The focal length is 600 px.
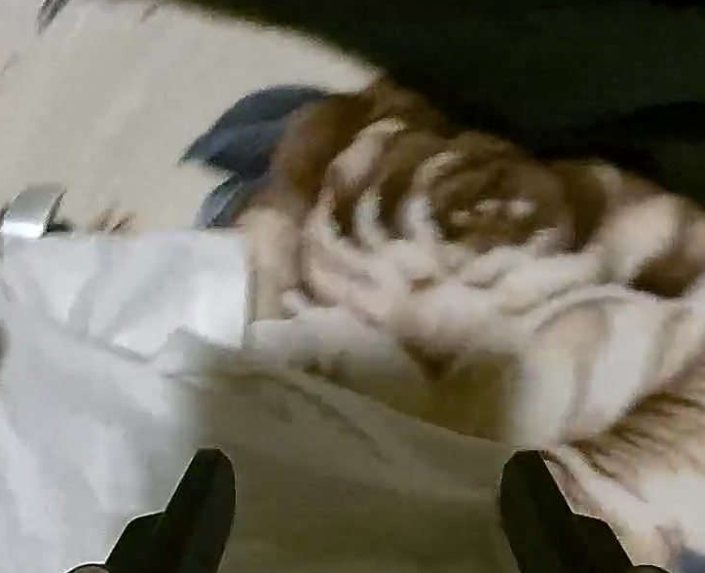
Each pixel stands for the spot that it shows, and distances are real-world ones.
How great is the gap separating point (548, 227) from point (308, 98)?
99 millimetres

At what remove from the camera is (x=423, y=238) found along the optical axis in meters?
0.184

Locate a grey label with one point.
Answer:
[29,213]

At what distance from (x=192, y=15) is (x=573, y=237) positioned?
7.58 inches

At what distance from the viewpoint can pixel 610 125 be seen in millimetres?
147

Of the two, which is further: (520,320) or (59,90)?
(59,90)

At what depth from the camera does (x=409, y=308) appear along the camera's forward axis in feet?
0.592

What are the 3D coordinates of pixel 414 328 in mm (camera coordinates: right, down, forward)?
(19, 13, 179)

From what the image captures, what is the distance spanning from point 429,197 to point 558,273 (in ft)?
0.154

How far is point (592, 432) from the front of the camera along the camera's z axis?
0.154m

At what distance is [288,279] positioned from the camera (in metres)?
0.197

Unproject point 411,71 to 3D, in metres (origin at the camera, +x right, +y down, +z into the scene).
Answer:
(0.019, -0.071, 0.188)

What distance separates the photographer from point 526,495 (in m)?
0.098

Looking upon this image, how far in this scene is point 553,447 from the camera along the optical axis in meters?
0.157

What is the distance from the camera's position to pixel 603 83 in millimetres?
139

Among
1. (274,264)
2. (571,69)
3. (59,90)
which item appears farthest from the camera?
(59,90)

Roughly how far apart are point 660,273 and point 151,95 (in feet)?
0.693
